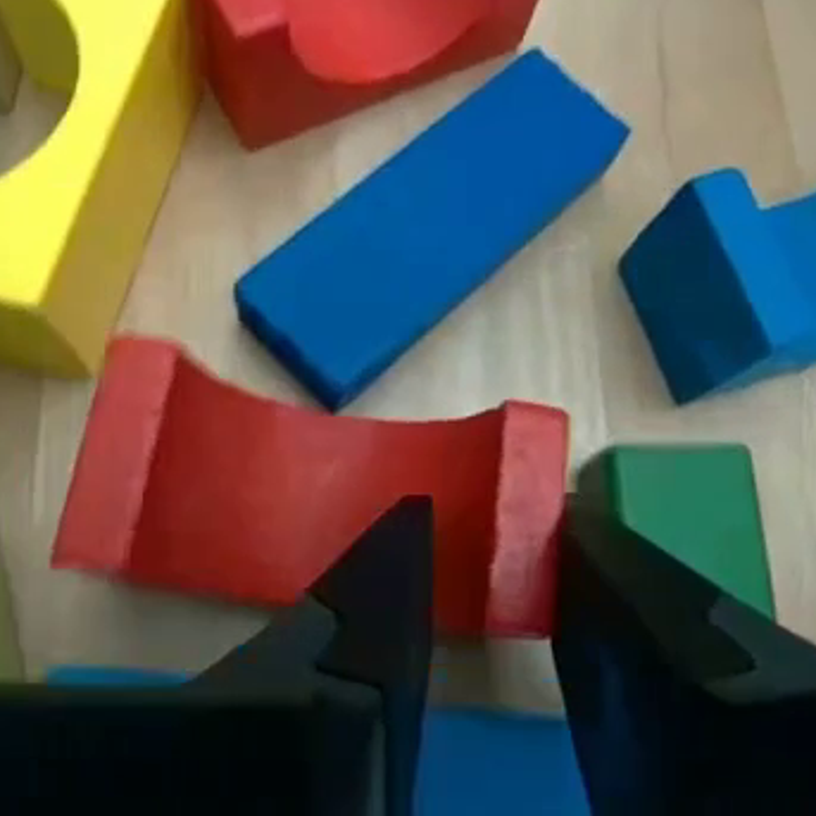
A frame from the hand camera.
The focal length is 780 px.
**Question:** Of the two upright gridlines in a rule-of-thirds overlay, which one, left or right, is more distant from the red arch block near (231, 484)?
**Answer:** right

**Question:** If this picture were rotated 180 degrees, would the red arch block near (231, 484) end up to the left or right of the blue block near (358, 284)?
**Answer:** right

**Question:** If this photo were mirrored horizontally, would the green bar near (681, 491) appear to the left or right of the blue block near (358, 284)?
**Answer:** left

